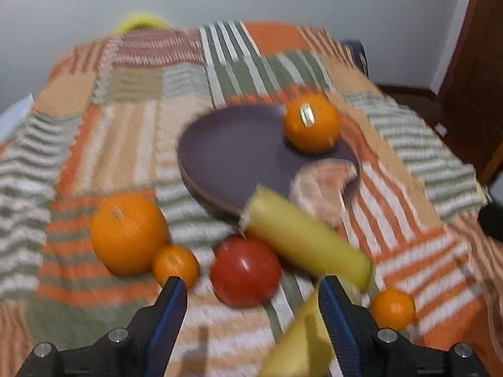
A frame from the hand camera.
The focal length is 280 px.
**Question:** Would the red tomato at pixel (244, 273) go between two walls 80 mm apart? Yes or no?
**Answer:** yes

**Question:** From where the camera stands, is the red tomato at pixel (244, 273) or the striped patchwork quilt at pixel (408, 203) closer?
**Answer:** The red tomato is closest.

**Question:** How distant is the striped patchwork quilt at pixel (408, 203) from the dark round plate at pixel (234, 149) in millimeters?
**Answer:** Straight line: 202 mm.

